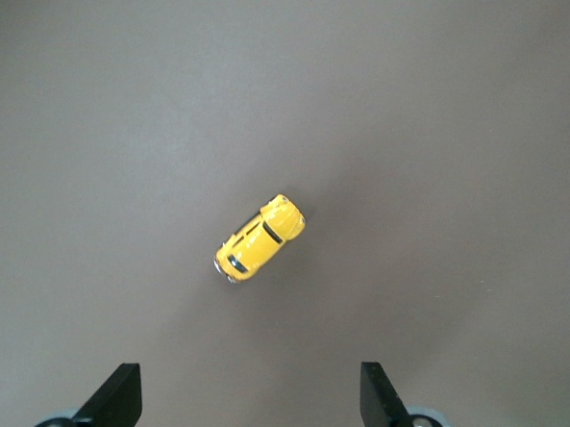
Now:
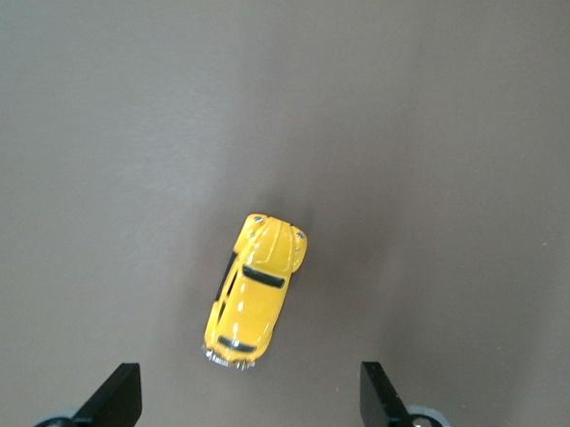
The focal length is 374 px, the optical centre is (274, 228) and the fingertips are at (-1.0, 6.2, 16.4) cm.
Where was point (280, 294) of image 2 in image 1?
[276, 247]
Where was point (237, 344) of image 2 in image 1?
[236, 264]
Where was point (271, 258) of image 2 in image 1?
[281, 225]
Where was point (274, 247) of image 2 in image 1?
[285, 220]
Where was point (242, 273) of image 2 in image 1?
[262, 225]
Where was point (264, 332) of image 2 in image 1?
[256, 264]
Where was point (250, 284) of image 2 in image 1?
[263, 233]
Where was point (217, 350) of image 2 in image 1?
[221, 263]
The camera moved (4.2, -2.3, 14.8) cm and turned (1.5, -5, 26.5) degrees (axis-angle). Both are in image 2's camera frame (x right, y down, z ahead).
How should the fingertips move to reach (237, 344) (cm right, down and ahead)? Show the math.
In image 1: (236, 264)
Lens distortion: small
With the camera's turn undone = (236, 264) rotated by (-1.5, 5, -26.5) degrees = (290, 279)
Disparity in y = 279 - 344 = -65 px
Pixels from centre = 279 - 228 = 51 px
Depth = (focal length * move down - pixels from centre * move ahead) / disparity = (374 * (-2.3) - 51 * 14.8) / (-65) = (-860.2 - 754.8) / (-65) = -1615 / (-65) = 24.8 cm
Right of the camera = (x - centre x) * depth / focal length = (237 - 274) * 24.8 / 374 = -2.5 cm
Down from the camera = (y - centre y) * depth / focal length = (344 - 228) * 24.8 / 374 = 7.7 cm
Offset = (right, down, depth) - fingertips = (-2.5, 7.7, 24.8) - (-1.0, 6.2, 16.4) = (-1.5, 1.5, 8.4) cm
If I closed now, would that point be between the fingertips? no
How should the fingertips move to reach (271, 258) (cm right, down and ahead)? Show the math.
In image 1: (281, 225)
Lens distortion: small
With the camera's turn undone = (281, 225) rotated by (-1.5, 5, -26.5) degrees = (313, 224)
Disparity in x = 313 - 271 = 42 px
Pixels from centre = 313 - 274 = 39 px
Depth = (focal length * move right - pixels from centre * move ahead) / disparity = (374 * 4.2 - 39 * 14.8) / 42 = (1570.8 - 577.2) / 42 = 993.6 / 42 = 23.7 cm
Right of the camera = (x - centre x) * depth / focal length = (271 - 274) * 23.7 / 374 = -0.2 cm
Down from the camera = (y - centre y) * depth / focal length = (258 - 228) * 23.7 / 374 = 1.9 cm
Offset = (right, down, depth) - fingertips = (-0.2, 1.9, 23.7) - (-1.0, 6.2, 16.4) = (0.8, -4.3, 7.3) cm
If I closed now, would that point be between the fingertips? no
